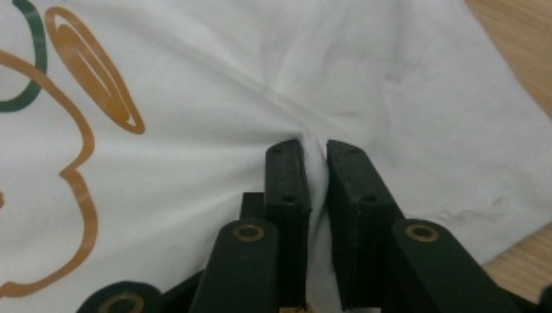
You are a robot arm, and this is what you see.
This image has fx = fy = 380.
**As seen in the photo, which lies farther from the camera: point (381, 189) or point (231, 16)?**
Point (231, 16)

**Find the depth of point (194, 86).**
10.9cm

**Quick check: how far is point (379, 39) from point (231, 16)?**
5.0cm

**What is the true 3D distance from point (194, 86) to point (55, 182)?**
4.5cm

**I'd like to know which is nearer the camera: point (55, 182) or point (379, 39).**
Point (55, 182)

